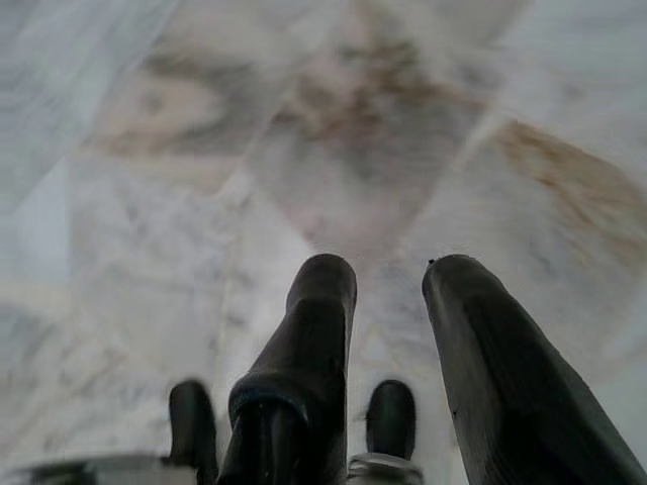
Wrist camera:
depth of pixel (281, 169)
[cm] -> 70.9 centimeters
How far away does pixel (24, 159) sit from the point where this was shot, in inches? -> 33.8 inches
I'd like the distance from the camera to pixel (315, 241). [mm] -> 668 millimeters
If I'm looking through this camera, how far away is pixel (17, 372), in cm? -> 74.6 centimeters
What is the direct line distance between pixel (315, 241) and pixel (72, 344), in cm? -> 48.2 centimeters
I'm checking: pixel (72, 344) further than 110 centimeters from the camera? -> no
